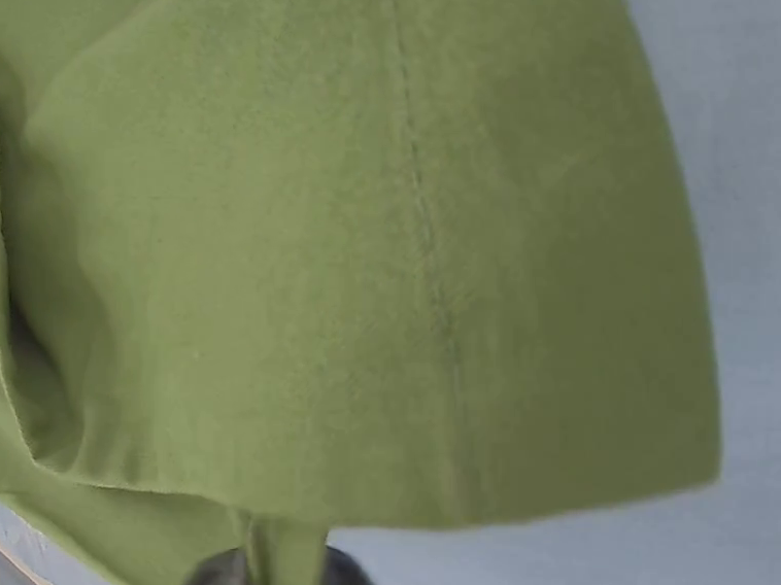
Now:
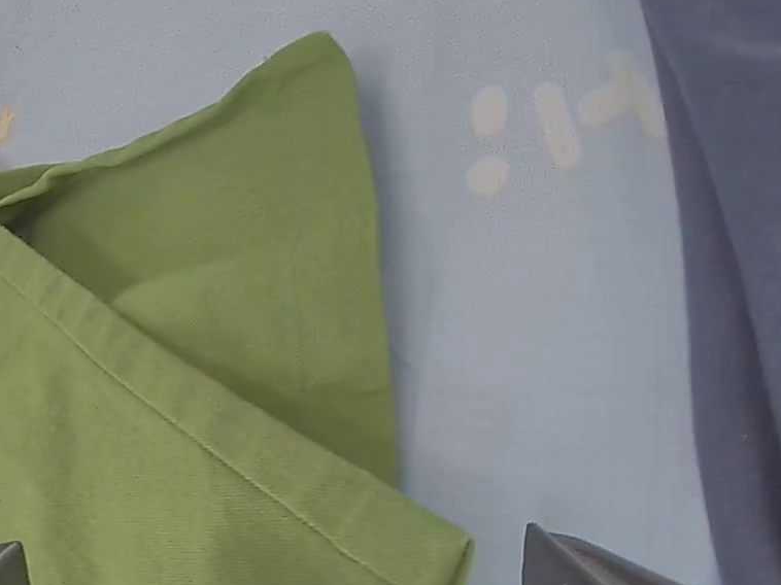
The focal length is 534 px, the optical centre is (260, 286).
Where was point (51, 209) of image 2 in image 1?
out of view
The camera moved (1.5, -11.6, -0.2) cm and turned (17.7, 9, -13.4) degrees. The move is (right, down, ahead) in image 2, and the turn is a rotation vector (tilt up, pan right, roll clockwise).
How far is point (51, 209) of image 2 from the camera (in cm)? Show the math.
Same point in image 1: out of view, so can't triangulate
Depth ≈ 21.8 cm
